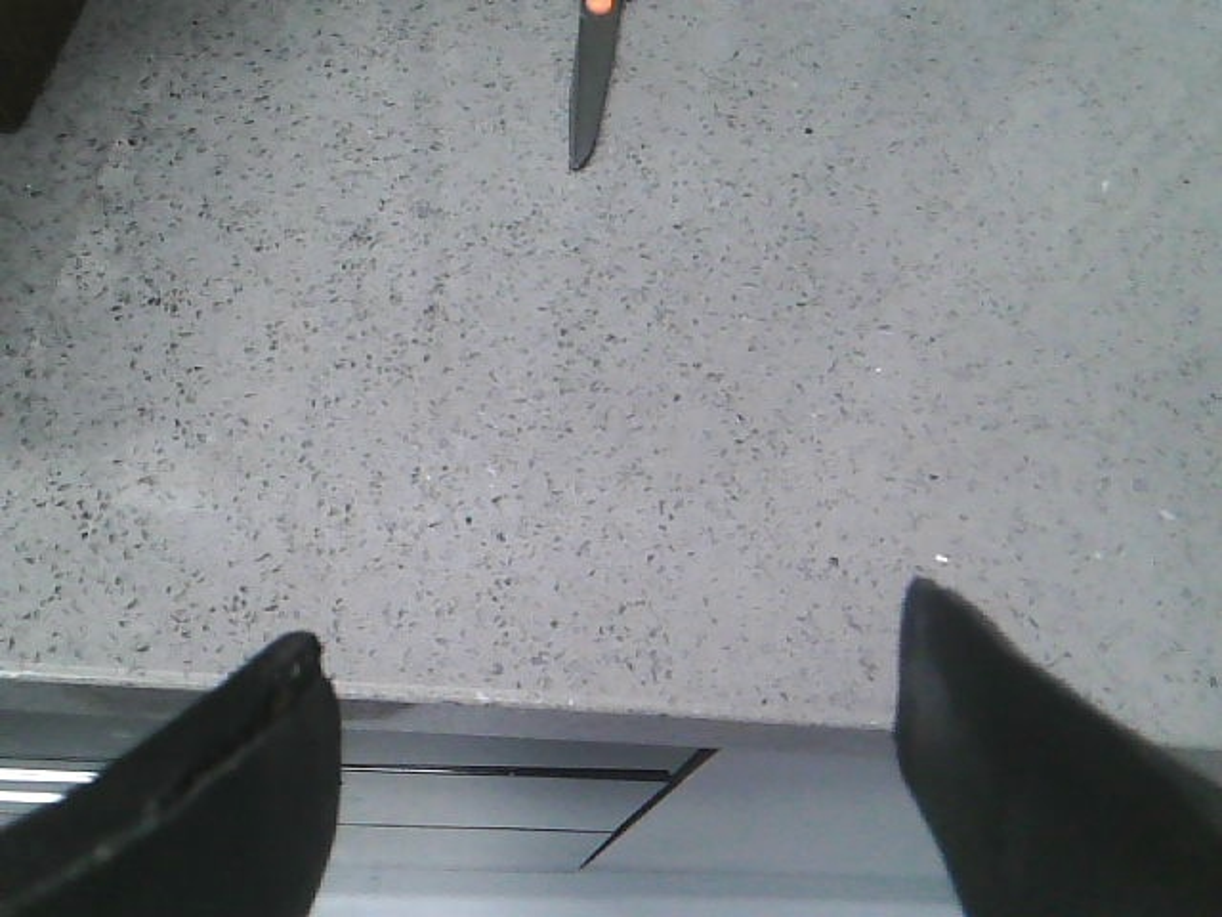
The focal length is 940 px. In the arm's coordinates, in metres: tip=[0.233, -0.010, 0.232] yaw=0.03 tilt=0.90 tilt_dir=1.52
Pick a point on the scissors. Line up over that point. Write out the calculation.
Scissors: at (587, 86)
Where the gripper would land: (574, 844)
Offset right in the image: about 0.003 m
Offset up in the image: about 0.256 m
Image right, in the arm's axes = (cos(yaw), sin(yaw)) = (cos(0.03), sin(0.03)) = (1.000, 0.030)
Image up, in the arm's axes = (-sin(yaw), cos(yaw)) = (-0.030, 1.000)
Move = offset right * image right + offset up * image up = 0.003 * (1.000, 0.030) + 0.256 * (-0.030, 1.000) = (-0.005, 0.256) m
Goal = tip + move = (0.233, -0.010) + (-0.005, 0.256) = (0.228, 0.246) m
Length of the move = sqrt((-0.005)^2 + 0.256^2) = 0.256 m
Lined up before the move (within 0.02 m)? 0.256 >= 0.02, so no
